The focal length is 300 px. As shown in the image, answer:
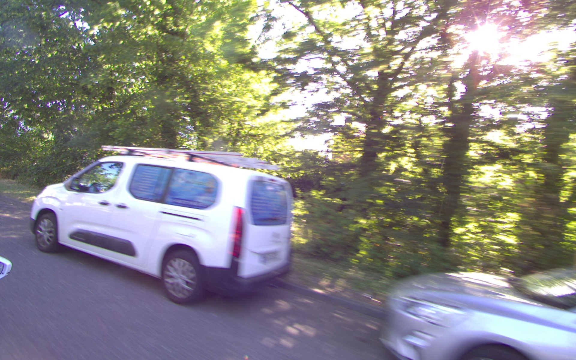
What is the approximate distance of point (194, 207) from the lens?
3760 mm

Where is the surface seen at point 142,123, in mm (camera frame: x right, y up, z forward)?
(-4658, 1975, 9368)

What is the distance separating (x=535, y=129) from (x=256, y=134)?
11249 mm

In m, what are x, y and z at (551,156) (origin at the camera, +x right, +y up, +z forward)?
(5.58, 0.64, 6.31)

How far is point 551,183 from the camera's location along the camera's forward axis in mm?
6412

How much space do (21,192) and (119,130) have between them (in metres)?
5.65

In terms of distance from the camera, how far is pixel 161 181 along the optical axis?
13.4 ft

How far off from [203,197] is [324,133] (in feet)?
15.3

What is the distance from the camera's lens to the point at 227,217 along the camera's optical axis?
356 cm

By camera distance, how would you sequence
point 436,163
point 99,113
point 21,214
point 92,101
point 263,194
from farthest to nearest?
1. point 99,113
2. point 92,101
3. point 21,214
4. point 436,163
5. point 263,194

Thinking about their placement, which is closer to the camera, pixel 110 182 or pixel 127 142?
pixel 110 182

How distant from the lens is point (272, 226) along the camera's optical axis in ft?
13.4

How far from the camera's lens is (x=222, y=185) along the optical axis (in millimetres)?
3702

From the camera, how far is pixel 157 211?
3935 millimetres

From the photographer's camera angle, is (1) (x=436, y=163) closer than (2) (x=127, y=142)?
Yes

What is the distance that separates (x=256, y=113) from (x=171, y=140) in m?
4.83

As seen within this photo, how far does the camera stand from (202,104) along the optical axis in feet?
30.9

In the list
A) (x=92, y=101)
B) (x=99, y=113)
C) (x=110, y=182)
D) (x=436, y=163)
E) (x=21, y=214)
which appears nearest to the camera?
(x=110, y=182)

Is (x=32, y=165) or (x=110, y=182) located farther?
(x=32, y=165)

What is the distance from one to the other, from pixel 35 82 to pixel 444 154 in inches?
505

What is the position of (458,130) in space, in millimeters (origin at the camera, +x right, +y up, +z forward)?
(2997, 970, 5236)

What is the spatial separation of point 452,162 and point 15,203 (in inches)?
479

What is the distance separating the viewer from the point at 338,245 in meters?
6.60
